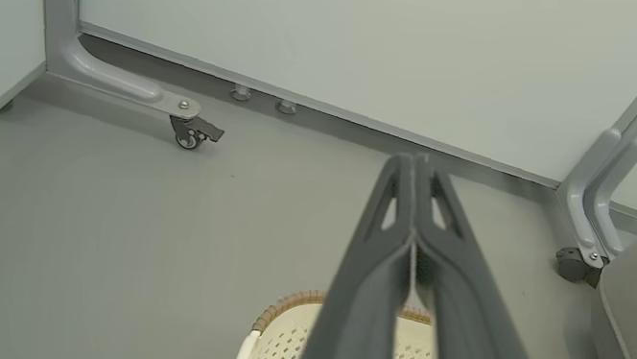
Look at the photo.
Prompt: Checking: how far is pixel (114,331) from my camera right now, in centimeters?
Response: The camera is 56.5 cm from pixel (114,331).

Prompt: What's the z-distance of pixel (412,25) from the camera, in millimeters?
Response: The camera is 732 mm from pixel (412,25).

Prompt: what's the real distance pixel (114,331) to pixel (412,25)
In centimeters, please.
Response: My estimate is 58.2 cm.

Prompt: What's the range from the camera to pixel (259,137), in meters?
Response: Pixel (259,137) sits about 0.860 m away.

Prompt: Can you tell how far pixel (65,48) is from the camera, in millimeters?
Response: About 688 mm.

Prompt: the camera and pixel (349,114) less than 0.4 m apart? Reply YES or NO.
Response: NO

